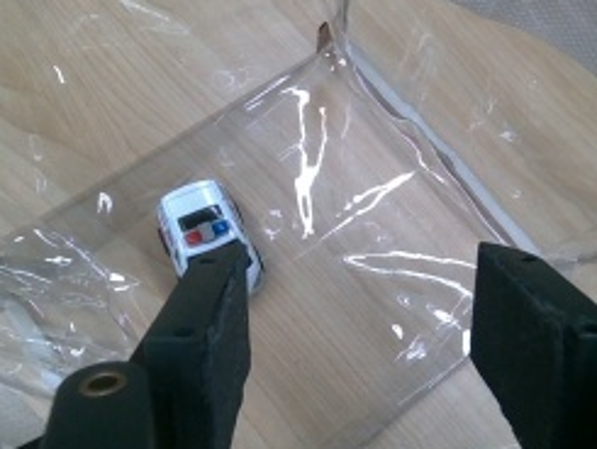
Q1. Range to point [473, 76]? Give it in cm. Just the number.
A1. 33.7

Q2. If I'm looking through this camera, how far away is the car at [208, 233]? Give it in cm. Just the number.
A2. 24.7

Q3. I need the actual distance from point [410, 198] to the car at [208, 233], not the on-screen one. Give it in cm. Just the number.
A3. 12.2

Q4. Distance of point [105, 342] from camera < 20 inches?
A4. yes

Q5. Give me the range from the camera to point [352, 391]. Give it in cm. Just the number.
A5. 26.6

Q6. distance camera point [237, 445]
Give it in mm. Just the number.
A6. 254

